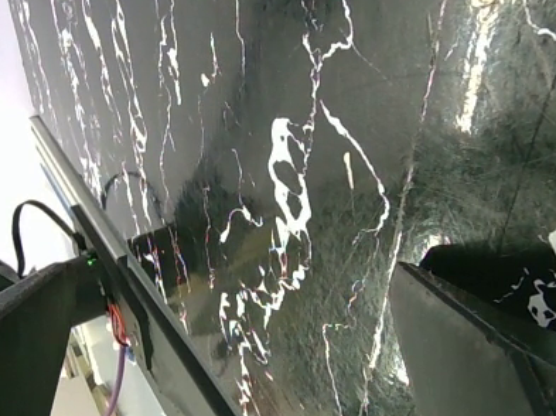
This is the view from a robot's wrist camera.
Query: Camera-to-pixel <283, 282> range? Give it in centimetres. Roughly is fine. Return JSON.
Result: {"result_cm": 22}
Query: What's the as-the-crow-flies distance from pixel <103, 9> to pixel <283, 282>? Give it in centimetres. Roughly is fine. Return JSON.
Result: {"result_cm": 20}
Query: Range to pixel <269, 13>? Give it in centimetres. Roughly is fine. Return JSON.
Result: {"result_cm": 17}
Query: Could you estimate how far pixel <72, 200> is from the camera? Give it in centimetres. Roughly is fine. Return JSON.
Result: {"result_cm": 61}
